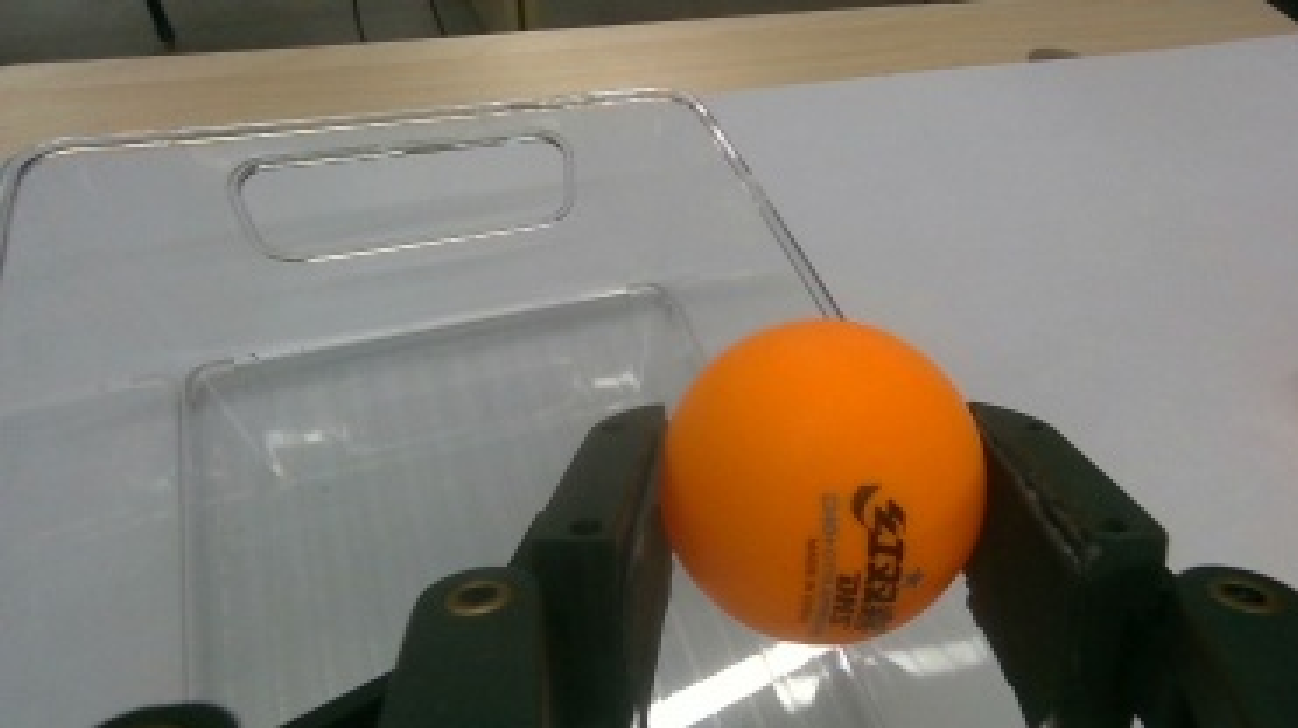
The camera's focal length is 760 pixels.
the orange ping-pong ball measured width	34 millimeters
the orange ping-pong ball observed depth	70 millimeters
